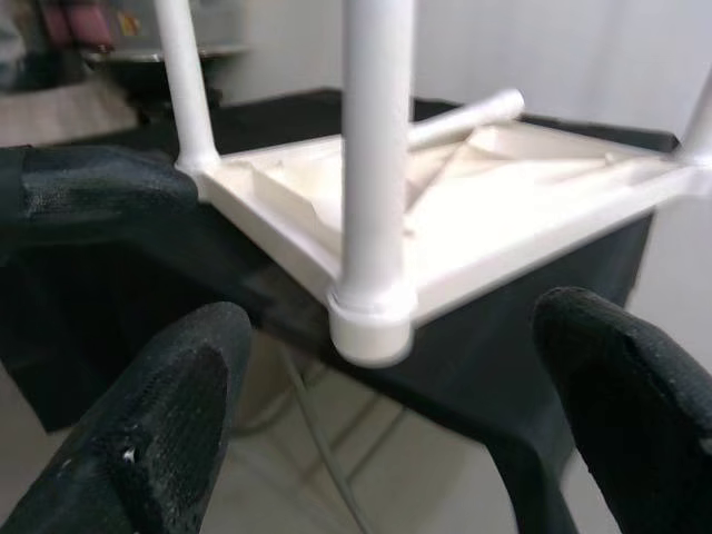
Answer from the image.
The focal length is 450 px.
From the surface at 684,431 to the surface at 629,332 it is 16 millimetres.
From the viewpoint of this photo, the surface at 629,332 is 71 millimetres away.
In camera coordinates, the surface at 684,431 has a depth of 62 millimetres.
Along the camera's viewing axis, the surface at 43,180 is 129 millimetres out.
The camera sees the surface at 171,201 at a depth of 152 millimetres.
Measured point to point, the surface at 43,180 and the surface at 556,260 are 369 millimetres apart.
